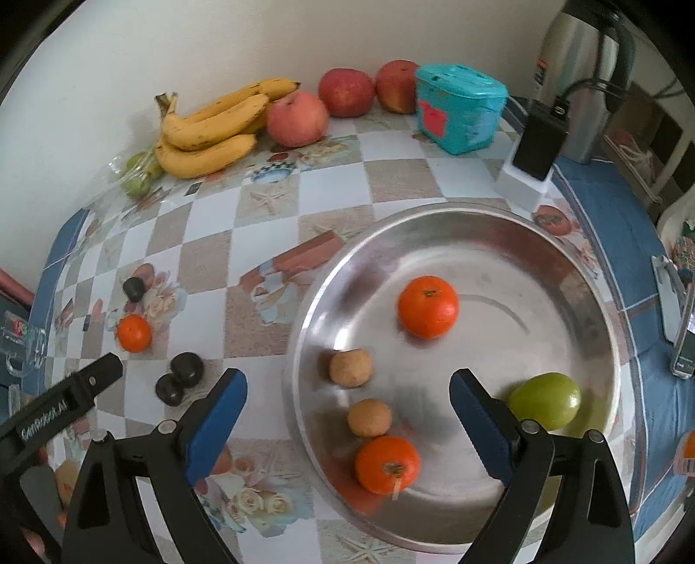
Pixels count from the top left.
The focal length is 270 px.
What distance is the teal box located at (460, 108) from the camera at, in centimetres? 18.7 centimetres
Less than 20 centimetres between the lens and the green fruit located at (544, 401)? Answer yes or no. yes
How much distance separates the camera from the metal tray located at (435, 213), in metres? 0.177 metres
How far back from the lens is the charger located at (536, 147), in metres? 0.156 metres
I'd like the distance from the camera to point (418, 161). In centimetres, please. 24.3 centimetres
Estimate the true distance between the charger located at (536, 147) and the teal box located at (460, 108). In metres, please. 0.081 metres
